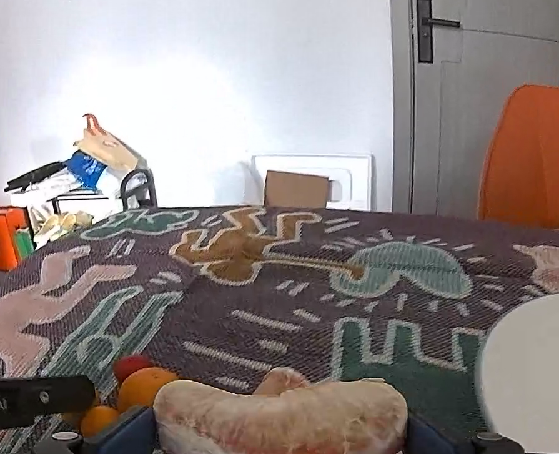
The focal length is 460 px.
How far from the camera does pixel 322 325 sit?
0.303 metres

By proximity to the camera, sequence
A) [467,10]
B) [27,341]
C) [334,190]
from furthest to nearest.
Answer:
1. [334,190]
2. [467,10]
3. [27,341]

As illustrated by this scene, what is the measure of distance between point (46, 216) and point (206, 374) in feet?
6.618

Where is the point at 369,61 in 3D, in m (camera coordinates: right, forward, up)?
(0.309, 1.549, 0.588)

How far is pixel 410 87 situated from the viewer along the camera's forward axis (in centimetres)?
153.0

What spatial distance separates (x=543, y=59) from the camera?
1.351 m

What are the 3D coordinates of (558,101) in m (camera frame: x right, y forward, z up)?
(0.446, 0.642, 0.221)

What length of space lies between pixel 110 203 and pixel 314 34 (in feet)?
3.302

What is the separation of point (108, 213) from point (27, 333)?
1575 millimetres

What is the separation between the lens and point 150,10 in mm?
1702

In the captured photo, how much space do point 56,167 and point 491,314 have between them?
2002mm

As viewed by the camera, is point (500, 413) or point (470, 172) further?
point (470, 172)

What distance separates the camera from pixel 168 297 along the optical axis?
13.83 inches

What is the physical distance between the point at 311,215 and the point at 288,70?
1.269 meters

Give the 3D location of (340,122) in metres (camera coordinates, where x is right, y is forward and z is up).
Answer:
(0.219, 1.659, 0.384)

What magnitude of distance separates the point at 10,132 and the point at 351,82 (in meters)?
1.705

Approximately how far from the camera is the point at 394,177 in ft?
5.430

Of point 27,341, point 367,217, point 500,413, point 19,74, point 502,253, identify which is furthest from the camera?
point 19,74

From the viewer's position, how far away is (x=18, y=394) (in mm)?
147

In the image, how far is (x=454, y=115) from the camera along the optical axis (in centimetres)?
151.9

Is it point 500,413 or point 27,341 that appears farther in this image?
point 27,341

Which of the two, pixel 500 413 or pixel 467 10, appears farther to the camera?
pixel 467 10

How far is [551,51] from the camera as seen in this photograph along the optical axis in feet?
4.369
